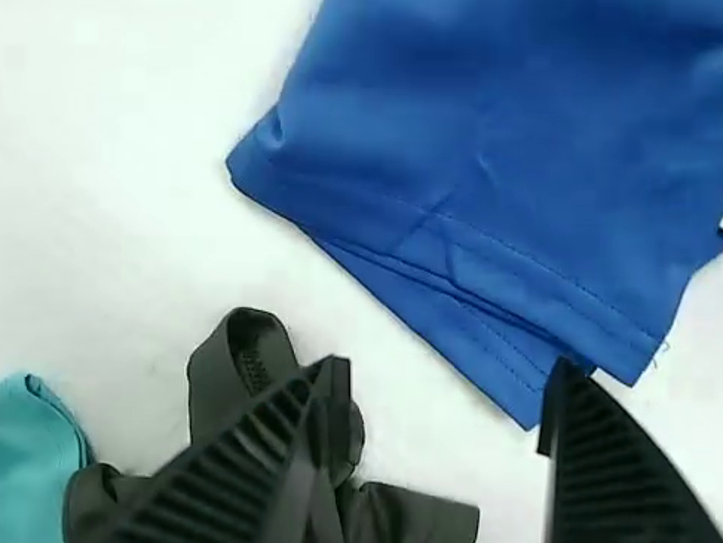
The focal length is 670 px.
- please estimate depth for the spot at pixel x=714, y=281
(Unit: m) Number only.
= 0.219
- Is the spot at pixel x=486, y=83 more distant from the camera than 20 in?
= no
